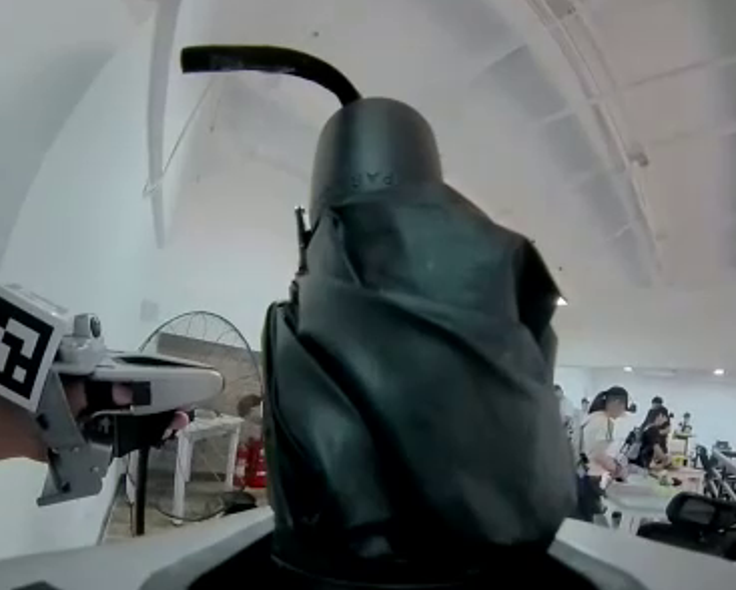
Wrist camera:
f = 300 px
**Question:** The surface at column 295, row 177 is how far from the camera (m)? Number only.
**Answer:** 2.97

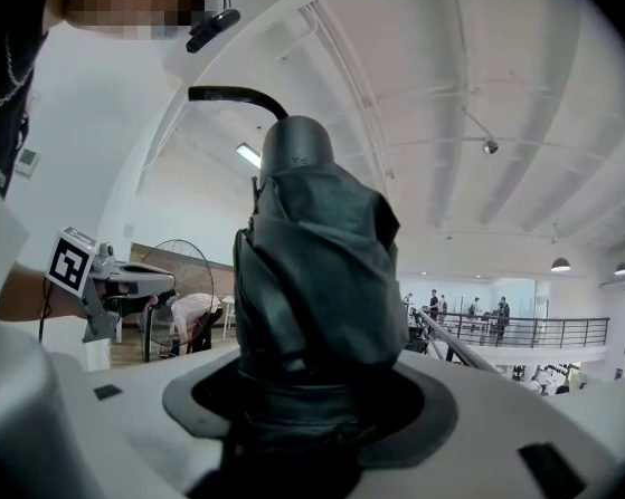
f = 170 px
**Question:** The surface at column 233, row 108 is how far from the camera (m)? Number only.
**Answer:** 1.68

